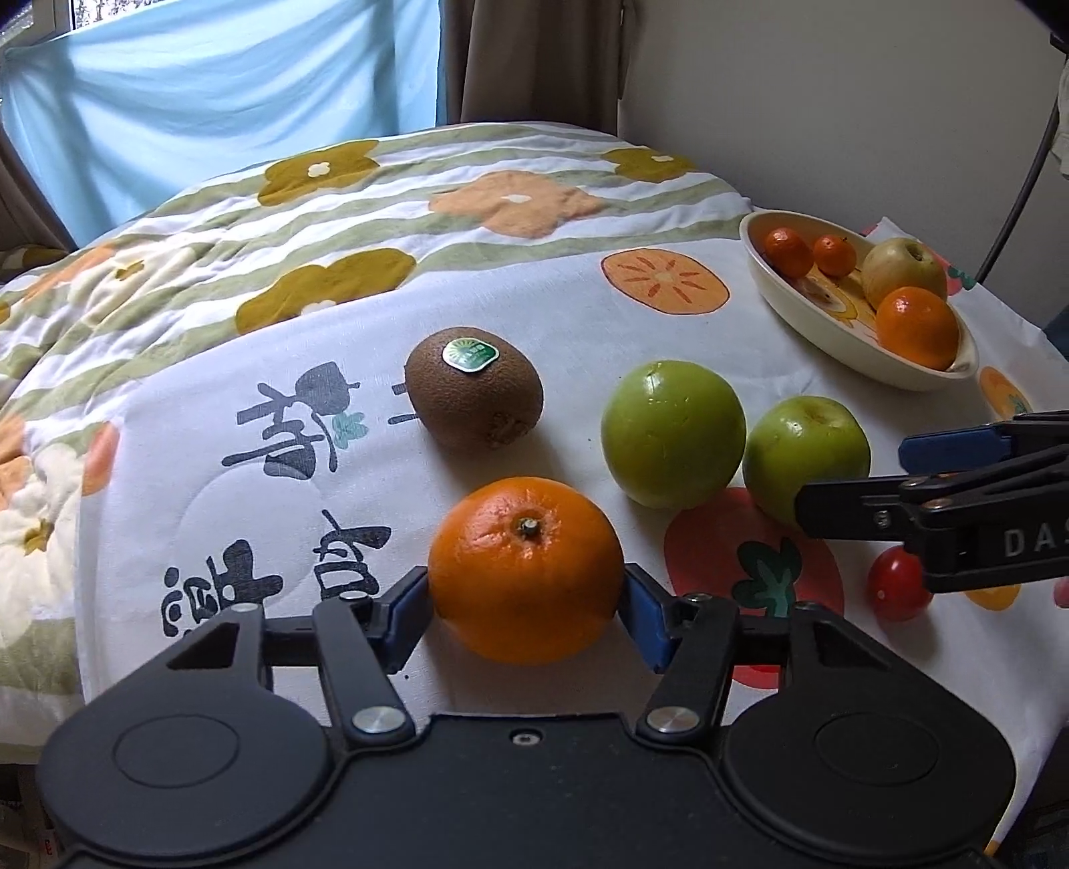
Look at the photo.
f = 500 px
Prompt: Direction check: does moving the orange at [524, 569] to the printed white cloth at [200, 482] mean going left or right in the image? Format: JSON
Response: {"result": "left"}

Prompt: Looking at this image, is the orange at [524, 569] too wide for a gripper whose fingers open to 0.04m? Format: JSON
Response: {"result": true}

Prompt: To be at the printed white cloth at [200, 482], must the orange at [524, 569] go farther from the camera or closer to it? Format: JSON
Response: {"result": "farther"}

